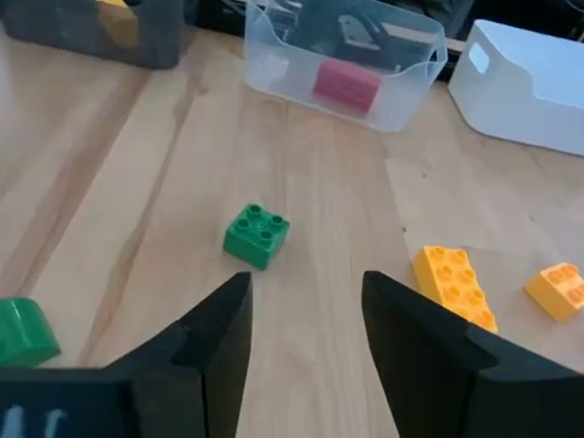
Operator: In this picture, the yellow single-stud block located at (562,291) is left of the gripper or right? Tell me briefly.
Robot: The yellow single-stud block located at (562,291)? right.
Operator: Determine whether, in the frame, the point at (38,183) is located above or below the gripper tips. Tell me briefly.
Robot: In the frame, the point at (38,183) is above the gripper tips.
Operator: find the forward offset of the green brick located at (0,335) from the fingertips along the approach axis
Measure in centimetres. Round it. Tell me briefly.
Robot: 4 centimetres in the pointing direction.
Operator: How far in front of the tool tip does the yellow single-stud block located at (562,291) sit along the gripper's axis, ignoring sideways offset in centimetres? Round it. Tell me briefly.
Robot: About 13 centimetres, forward only.
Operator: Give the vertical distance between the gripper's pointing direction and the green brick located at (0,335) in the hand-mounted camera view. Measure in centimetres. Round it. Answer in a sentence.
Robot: Shift 5 centimetres down to line up.
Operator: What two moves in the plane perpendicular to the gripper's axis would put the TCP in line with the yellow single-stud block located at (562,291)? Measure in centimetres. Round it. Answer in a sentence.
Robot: The gripper should go 18 centimetres right and 8 centimetres down.
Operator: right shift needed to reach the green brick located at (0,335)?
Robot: No
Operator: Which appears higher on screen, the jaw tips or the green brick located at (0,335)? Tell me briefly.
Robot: The jaw tips are higher in the 2D image.
